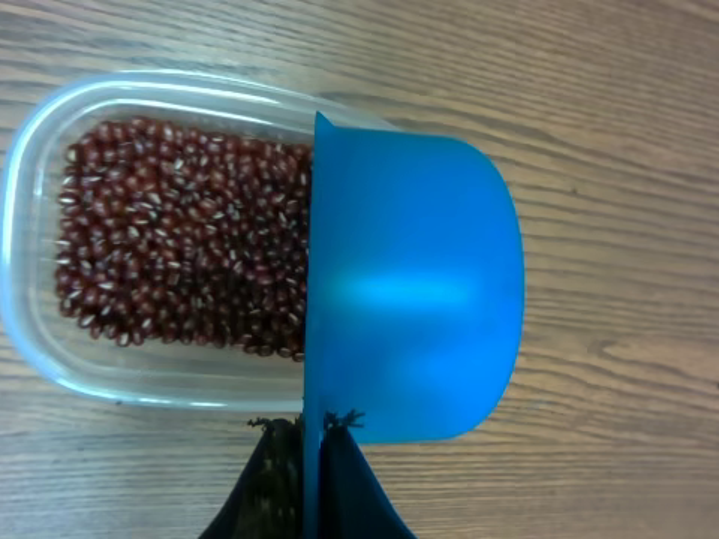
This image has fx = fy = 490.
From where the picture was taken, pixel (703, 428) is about 0.366 metres away.
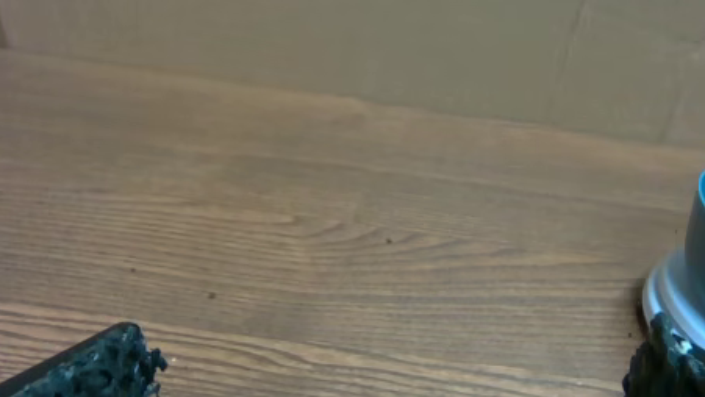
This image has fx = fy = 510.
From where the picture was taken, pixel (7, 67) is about 0.595 metres away.
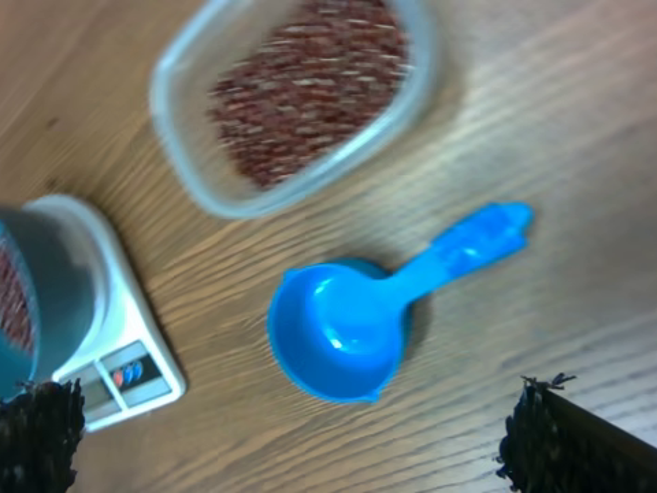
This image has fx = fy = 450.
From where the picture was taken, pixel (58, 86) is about 0.395 metres away.
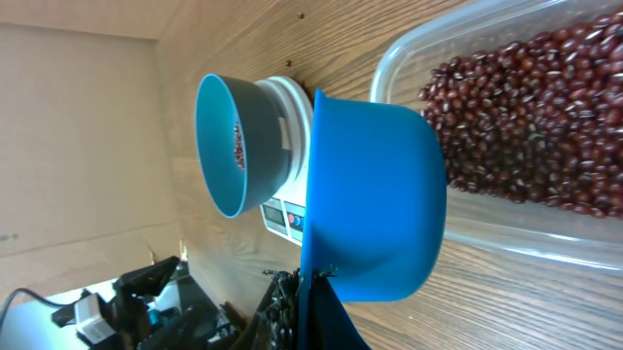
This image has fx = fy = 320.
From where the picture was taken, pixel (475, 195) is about 0.227 metres away.
